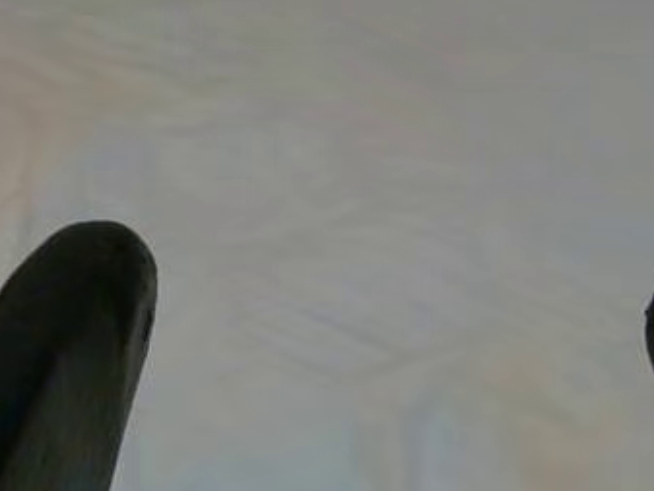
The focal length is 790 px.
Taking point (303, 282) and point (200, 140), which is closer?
point (303, 282)

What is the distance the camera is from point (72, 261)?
0.09 meters

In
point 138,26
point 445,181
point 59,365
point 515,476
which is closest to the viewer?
point 59,365

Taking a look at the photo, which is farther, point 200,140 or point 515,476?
point 200,140

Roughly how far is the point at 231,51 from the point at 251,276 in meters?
0.26

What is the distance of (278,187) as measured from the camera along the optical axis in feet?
1.41

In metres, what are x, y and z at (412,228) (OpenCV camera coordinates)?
(0.042, -0.008, 0.395)

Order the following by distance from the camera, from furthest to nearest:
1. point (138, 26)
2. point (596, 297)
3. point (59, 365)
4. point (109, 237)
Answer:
1. point (138, 26)
2. point (596, 297)
3. point (109, 237)
4. point (59, 365)

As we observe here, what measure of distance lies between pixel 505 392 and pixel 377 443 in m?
0.06

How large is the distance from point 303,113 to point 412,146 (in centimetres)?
7.8

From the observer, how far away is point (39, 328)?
75 millimetres

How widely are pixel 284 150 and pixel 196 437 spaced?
207 millimetres

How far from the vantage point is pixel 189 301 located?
356 millimetres

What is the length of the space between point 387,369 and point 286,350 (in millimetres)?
43

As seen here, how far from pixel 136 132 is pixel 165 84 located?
0.07 metres

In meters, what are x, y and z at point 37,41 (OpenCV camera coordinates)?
(-0.218, -0.153, 0.595)

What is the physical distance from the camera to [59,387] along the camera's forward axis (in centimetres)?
7.2

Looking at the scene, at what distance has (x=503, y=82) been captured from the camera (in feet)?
1.71

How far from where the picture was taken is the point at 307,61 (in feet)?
1.82

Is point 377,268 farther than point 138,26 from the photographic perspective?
No

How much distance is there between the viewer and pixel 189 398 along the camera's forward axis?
310 mm

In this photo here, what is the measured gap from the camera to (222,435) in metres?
0.30

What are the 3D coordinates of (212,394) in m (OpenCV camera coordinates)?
(-0.045, 0.059, 0.311)
